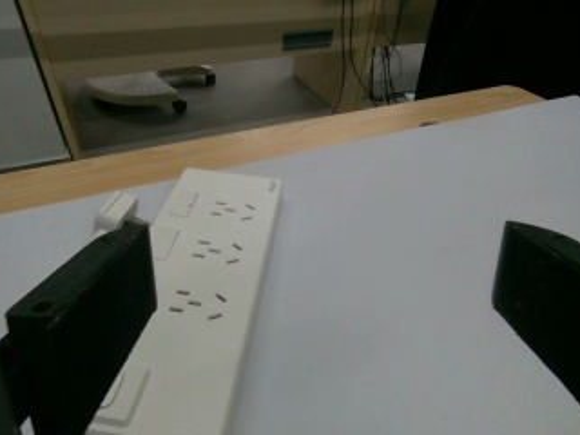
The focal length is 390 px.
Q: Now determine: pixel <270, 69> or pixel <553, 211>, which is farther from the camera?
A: Pixel <270, 69>.
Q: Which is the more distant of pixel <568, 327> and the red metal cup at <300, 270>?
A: Not in frame.
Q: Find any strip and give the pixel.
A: <209, 272>
